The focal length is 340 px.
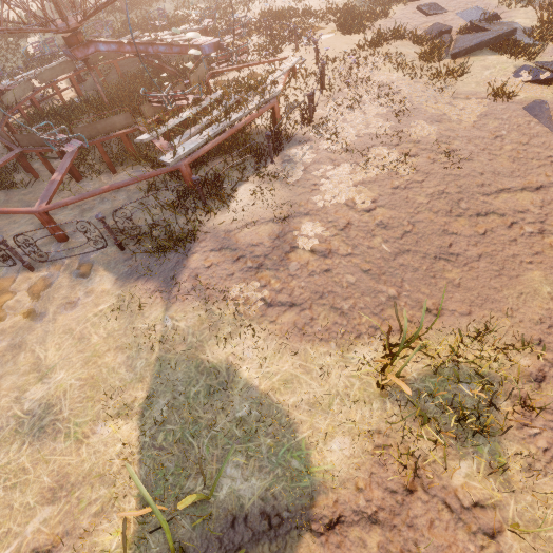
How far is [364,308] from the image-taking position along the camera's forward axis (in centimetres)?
536

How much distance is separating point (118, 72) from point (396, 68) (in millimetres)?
10491

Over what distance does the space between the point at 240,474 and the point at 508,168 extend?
7780 millimetres

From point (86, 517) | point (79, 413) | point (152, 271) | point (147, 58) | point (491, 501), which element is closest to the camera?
point (491, 501)

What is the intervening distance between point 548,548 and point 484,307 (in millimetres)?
2967

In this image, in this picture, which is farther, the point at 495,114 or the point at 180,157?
the point at 495,114

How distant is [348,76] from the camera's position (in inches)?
418

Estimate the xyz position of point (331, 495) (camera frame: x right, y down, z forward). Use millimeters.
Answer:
(623, 2479, 3758)

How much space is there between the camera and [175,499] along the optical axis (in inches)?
153

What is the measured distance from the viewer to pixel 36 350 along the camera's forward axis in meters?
5.65

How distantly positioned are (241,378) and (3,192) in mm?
10305

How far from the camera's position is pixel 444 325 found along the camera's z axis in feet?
16.9

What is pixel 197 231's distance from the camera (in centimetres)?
690

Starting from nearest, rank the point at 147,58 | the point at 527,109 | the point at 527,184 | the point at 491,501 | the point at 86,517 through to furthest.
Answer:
1. the point at 491,501
2. the point at 86,517
3. the point at 527,184
4. the point at 527,109
5. the point at 147,58

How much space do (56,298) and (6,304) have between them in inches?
42.1

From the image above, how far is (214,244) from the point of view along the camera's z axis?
6.54 meters

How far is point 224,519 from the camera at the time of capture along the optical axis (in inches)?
146

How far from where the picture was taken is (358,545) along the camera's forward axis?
342 centimetres

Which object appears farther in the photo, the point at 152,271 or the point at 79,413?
the point at 152,271

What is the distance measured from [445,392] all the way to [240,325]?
298 centimetres

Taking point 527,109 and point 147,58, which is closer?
point 527,109

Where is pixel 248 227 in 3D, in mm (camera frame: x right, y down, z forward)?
(-562, -964, 6736)

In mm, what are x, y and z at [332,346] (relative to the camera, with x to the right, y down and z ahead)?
(837, 1054, 5017)
